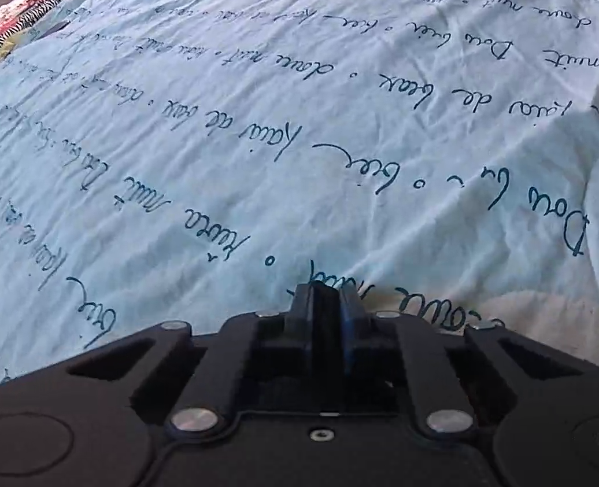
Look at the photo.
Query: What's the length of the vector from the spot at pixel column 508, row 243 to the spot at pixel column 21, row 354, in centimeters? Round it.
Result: about 24 cm
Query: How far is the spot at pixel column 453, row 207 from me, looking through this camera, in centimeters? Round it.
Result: about 17 cm
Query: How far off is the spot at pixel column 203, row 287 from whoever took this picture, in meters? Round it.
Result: about 0.18 m
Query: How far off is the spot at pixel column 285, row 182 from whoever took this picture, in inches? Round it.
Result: about 8 in
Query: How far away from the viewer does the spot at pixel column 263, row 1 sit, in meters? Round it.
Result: about 0.36 m
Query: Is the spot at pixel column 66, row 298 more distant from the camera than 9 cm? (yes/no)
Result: yes
